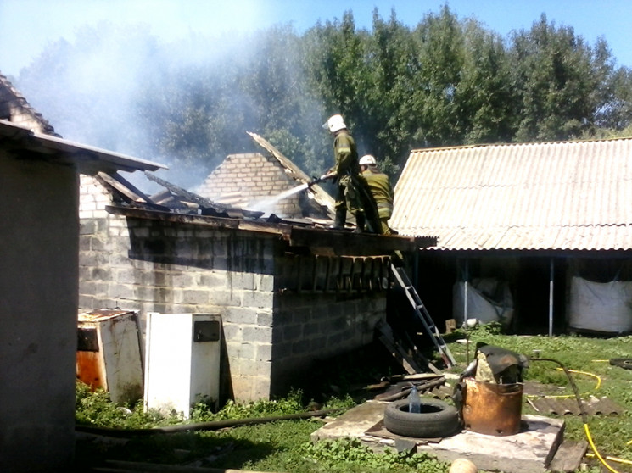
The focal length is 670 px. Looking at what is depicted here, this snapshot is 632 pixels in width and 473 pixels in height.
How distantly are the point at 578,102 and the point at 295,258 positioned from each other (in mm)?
27709

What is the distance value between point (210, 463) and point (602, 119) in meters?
32.0

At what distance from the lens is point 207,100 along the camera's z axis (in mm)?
30312

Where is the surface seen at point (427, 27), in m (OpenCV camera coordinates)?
(5.62, -10.58, 33.75)

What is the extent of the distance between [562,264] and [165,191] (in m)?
10.9

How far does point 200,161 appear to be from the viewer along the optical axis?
30.5 m

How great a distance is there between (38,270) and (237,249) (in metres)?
3.40

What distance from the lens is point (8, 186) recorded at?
500 cm

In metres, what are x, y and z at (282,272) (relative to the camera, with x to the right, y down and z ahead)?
(-0.43, 0.45, 8.38)

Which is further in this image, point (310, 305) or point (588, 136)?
point (588, 136)

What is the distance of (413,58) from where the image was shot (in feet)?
105

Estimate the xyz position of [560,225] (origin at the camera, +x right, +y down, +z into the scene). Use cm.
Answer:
(617, -29, 1684)

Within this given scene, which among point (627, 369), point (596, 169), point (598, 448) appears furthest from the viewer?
point (596, 169)

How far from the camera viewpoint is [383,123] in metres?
30.0

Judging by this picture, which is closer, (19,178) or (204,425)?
(19,178)

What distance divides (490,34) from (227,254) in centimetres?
2816

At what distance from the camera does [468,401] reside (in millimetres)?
6848

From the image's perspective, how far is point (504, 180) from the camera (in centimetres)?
1934

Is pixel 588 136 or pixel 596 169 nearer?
pixel 596 169

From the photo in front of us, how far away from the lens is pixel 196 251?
341 inches

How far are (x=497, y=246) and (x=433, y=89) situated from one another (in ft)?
53.8

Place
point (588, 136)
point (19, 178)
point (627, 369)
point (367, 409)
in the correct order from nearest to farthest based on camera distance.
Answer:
point (19, 178), point (367, 409), point (627, 369), point (588, 136)

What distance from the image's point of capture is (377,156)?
30.7 m
